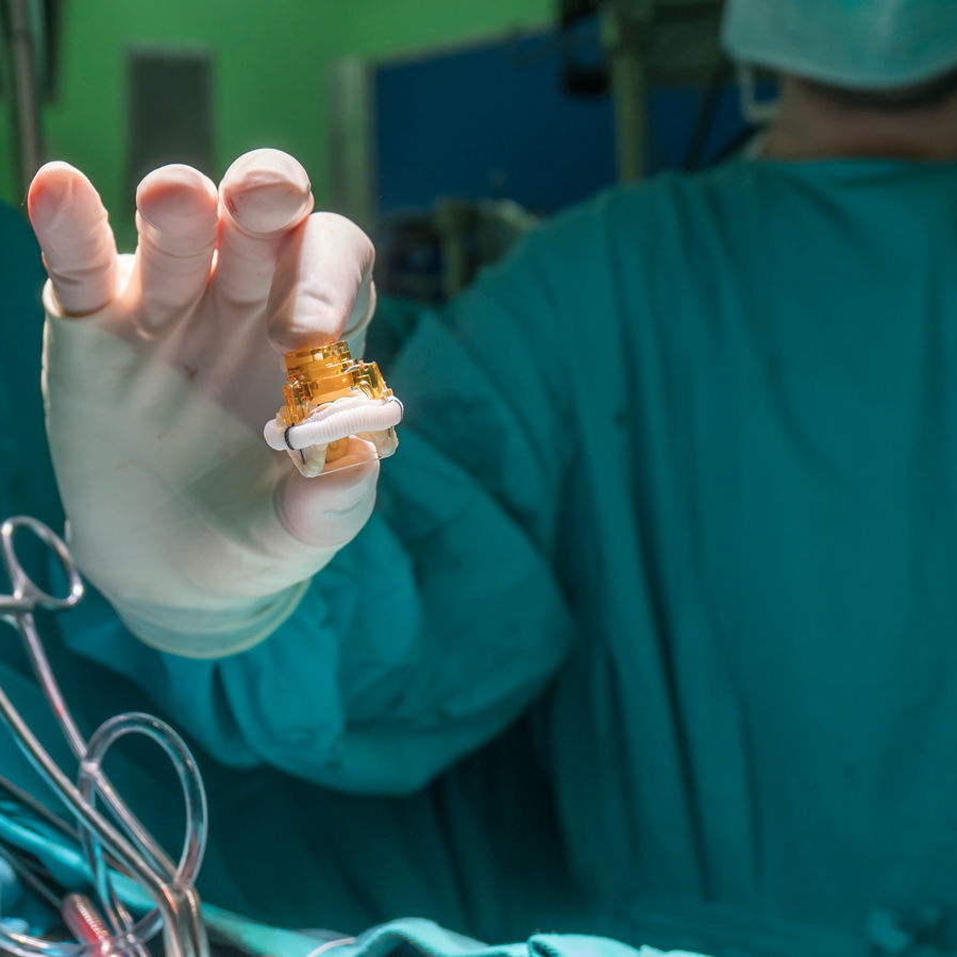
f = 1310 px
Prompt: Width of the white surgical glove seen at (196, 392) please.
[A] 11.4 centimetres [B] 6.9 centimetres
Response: A

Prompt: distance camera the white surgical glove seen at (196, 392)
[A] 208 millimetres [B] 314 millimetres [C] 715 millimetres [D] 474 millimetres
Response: D

